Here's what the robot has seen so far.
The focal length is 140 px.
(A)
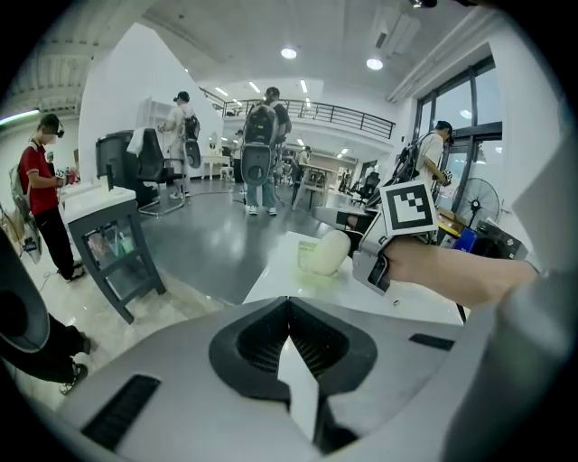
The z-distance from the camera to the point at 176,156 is 1.53 meters.
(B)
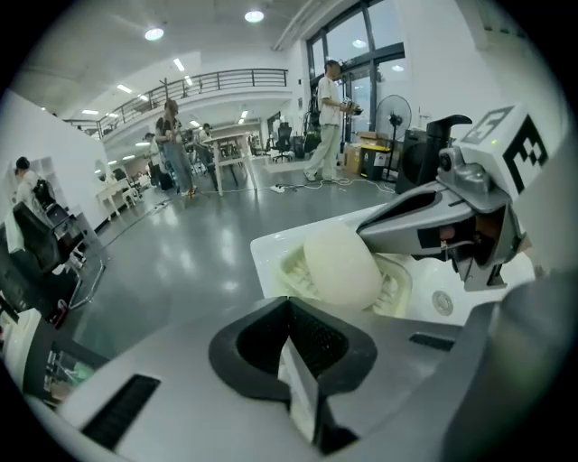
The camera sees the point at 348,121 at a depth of 2.86 meters.
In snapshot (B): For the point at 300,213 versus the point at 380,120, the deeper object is the point at 380,120.
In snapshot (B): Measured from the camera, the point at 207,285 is 0.67 meters away.
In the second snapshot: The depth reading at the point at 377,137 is 1.99 meters.
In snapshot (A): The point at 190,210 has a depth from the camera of 1.56 meters.
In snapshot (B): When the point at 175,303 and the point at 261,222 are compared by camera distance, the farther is the point at 261,222.
